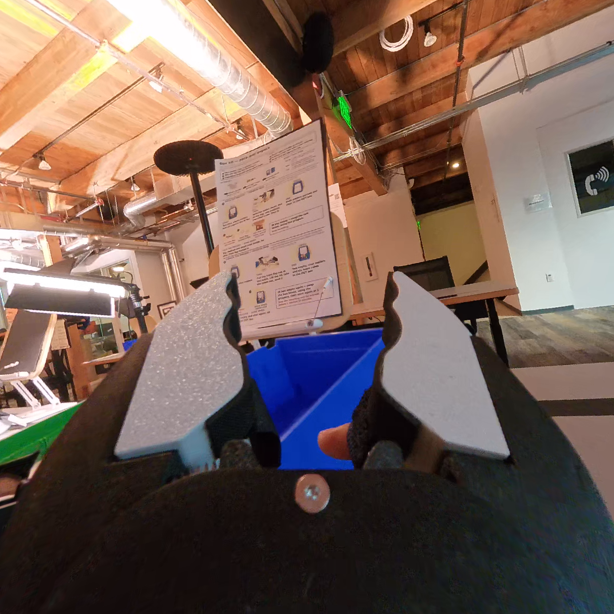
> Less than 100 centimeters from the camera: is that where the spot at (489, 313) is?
no
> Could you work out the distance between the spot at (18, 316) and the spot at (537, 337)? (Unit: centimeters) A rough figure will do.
Roughly 394 centimeters in a straight line.
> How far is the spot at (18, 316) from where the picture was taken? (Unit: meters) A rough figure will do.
The camera is 1.20 meters from the spot at (18, 316).
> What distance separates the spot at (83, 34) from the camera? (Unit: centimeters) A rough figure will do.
Roughly 182 centimeters.
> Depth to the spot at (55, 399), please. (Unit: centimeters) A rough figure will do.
111 centimeters.
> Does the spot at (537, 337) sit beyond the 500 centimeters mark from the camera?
no
